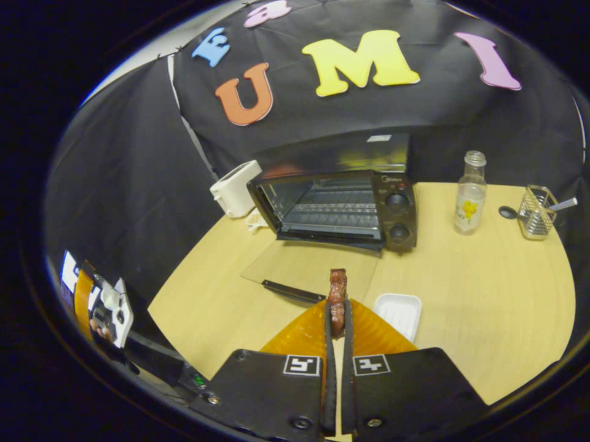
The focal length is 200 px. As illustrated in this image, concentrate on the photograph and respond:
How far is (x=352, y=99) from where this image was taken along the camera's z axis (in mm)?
522

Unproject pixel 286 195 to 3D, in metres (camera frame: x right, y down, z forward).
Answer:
(-0.024, -0.078, 0.533)

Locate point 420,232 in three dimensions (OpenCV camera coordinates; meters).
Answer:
(0.275, 0.030, 0.375)

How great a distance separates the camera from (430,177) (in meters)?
0.560

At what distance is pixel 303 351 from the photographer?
0.074 meters

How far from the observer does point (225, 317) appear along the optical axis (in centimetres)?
40.2

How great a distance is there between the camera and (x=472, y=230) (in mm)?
293

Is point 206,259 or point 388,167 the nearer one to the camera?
point 388,167

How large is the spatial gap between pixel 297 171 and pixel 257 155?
575mm

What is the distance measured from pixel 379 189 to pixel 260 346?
1.285 feet

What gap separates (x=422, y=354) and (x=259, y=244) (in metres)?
0.554

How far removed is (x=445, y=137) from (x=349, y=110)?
0.338m

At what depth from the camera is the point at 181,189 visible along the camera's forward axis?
0.972 m

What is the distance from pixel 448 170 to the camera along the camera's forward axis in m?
0.504

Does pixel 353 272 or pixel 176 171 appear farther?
pixel 176 171

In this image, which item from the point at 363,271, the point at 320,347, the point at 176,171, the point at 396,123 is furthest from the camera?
the point at 176,171

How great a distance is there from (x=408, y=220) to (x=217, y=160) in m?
1.073

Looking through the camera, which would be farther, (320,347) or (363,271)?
(363,271)

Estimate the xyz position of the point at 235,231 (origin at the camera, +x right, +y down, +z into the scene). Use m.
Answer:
(-0.226, 0.044, 0.717)

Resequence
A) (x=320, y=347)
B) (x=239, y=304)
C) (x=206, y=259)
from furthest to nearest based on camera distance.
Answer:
1. (x=206, y=259)
2. (x=239, y=304)
3. (x=320, y=347)

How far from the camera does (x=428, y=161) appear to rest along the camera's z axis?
52.9 centimetres

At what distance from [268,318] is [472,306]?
38.5 centimetres

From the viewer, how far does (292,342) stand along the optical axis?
0.082 metres
